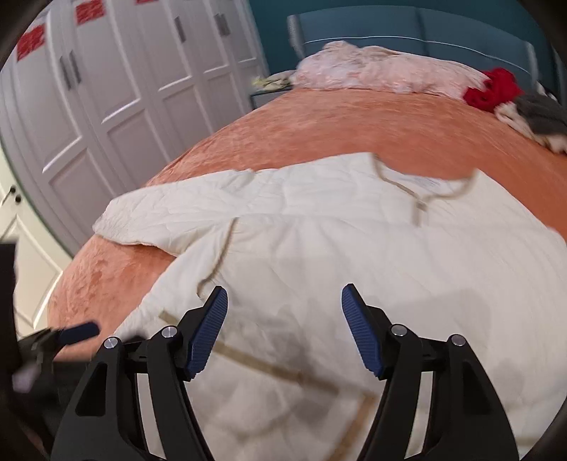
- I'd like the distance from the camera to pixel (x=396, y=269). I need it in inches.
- About 7.3 inches.
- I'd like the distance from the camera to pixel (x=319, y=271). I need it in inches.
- About 8.1 inches.
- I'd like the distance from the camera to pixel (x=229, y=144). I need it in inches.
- About 23.3 inches.
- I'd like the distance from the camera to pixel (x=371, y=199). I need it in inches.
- About 10.2 inches.
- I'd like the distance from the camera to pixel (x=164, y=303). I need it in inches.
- About 8.2 inches.
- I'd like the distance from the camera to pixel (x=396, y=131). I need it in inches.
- About 17.8 inches.
